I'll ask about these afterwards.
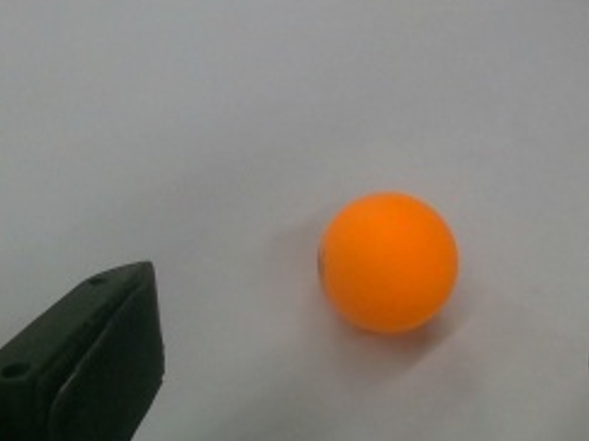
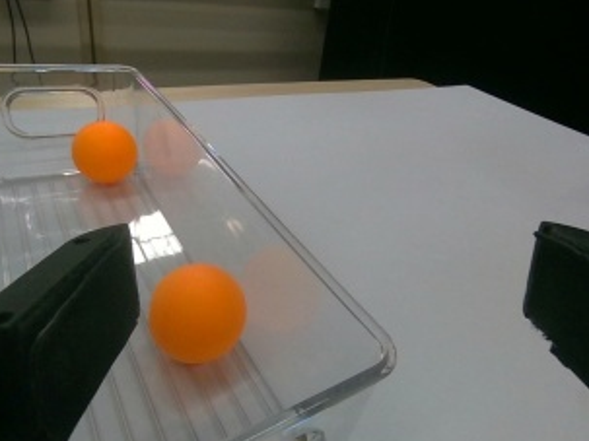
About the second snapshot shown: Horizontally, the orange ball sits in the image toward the left.
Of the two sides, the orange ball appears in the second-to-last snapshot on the right.
